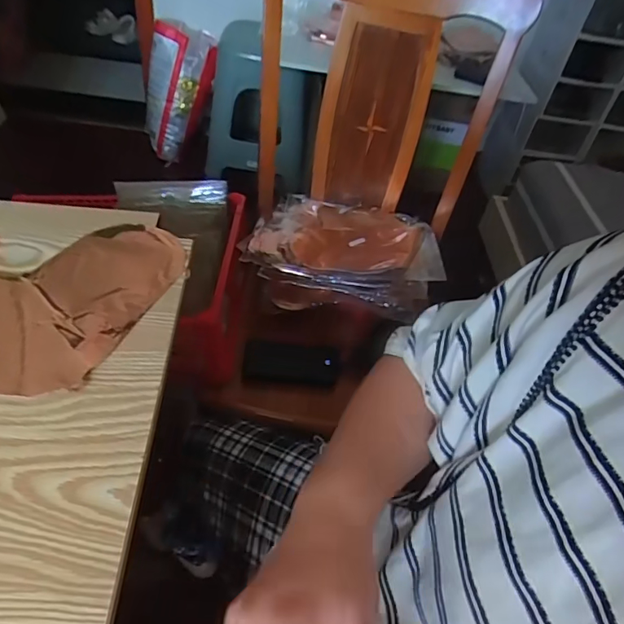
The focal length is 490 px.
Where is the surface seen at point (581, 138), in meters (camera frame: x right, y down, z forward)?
(1.263, -0.816, 2.306)

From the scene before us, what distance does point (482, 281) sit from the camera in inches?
75.55

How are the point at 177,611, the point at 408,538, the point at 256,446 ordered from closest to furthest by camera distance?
1. the point at 408,538
2. the point at 256,446
3. the point at 177,611

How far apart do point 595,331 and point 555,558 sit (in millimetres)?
110

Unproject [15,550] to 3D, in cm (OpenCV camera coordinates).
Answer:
(-18.6, 14.9, 30.8)

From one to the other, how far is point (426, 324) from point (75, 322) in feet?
0.998

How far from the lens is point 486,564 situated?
0.260 metres

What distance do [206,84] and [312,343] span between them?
162.2cm

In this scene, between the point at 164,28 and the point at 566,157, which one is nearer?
the point at 164,28

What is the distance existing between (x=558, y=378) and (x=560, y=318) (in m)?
0.031

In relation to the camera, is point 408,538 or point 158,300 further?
point 158,300

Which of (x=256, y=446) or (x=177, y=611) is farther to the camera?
(x=177, y=611)

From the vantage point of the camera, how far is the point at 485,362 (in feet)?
0.972

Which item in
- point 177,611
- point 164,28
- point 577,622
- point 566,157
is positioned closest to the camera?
point 577,622

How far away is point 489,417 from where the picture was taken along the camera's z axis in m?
0.301

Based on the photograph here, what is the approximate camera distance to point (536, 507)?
24.7 cm

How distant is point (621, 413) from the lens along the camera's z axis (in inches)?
8.82

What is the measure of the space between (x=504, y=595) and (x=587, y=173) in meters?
1.774

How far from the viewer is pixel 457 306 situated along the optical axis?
401 millimetres

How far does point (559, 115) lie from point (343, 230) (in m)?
1.780

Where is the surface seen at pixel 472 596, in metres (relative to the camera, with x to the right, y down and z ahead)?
(0.086, 0.152, 0.263)

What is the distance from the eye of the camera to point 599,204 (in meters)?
1.644

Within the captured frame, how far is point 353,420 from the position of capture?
1.227 feet
